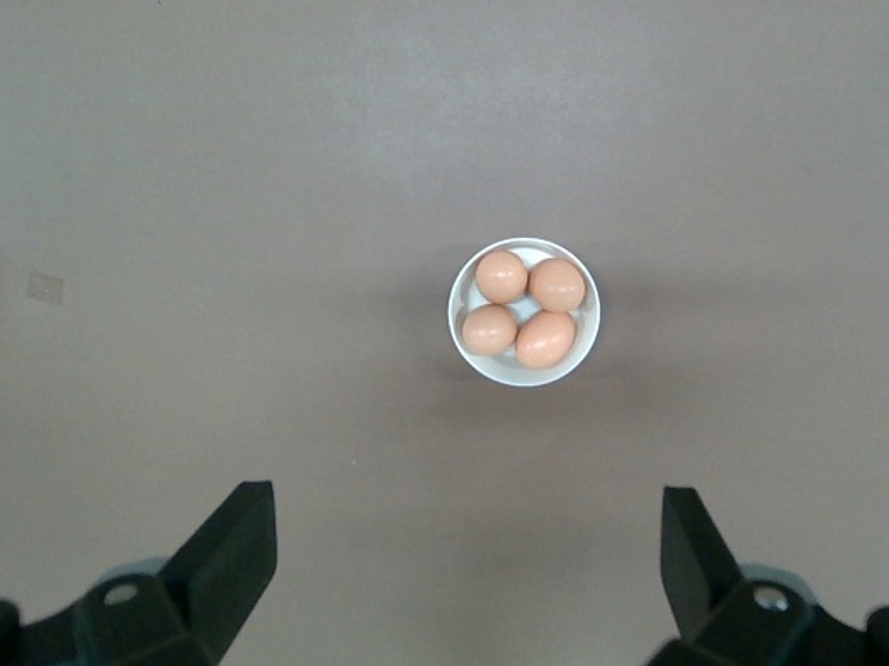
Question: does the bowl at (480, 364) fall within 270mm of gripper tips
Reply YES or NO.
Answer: NO

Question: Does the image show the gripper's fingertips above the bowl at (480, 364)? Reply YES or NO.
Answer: NO

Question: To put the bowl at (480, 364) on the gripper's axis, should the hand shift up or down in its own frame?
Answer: down

